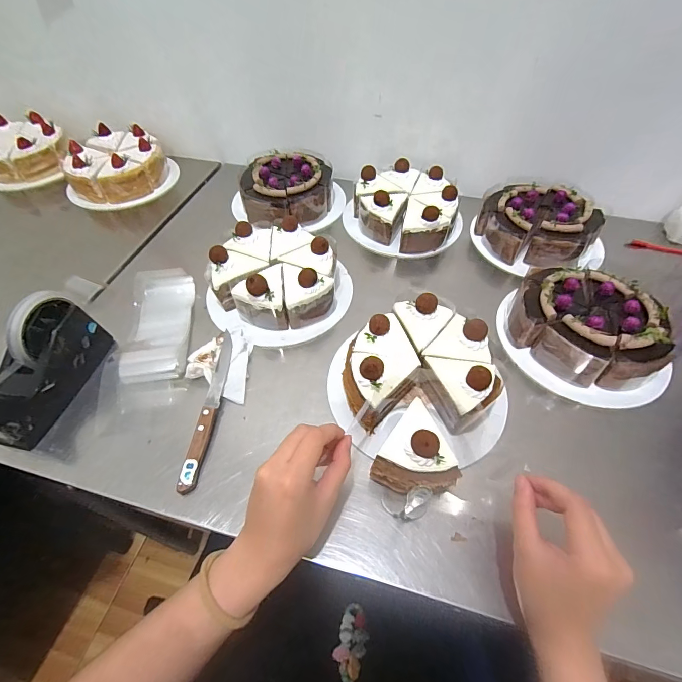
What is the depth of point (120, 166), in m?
0.685
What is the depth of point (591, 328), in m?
0.439
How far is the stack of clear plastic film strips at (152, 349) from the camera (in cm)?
49.0
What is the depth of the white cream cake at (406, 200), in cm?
62.6
